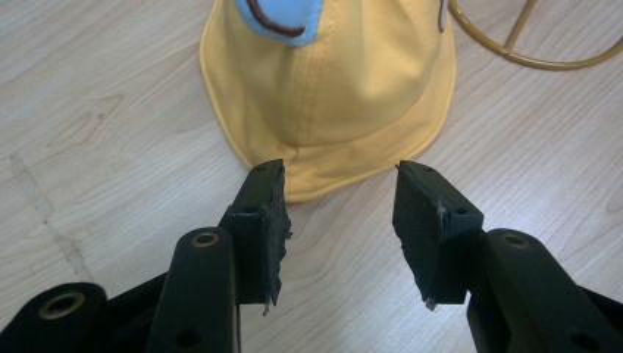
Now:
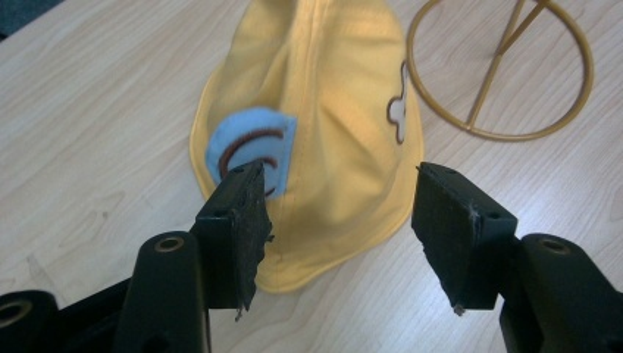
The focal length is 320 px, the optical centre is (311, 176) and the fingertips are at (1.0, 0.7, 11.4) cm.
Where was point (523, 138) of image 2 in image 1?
[566, 67]
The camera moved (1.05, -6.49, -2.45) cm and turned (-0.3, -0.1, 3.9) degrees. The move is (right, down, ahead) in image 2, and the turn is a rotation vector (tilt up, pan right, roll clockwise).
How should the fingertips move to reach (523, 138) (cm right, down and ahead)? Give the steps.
Match in image 1: (566, 67)
Lens distortion: small
With the camera's turn undone = (566, 67) rotated by (0.3, 0.1, -3.9) degrees = (559, 48)
Shift in y = 48 - 138 = -90 px
Pixels from centre = 48 - 176 = -128 px
Depth = (focal length * move down - pixels from centre * move ahead) / shift = (320 * (-6.49) - (-128) * (-2.45)) / (-90) = (-2076.8 - 313.6) / (-90) = -2390.4 / (-90) = 26.6 cm
Right of the camera ≈ 17.8 cm
Down from the camera ≈ -3.2 cm
From the fingertips = (right, down, depth) - fingertips = (17.8, -3.2, 26.6) - (1.0, 0.7, 11.4) = (16.8, -3.9, 15.2) cm
Between the fingers? no
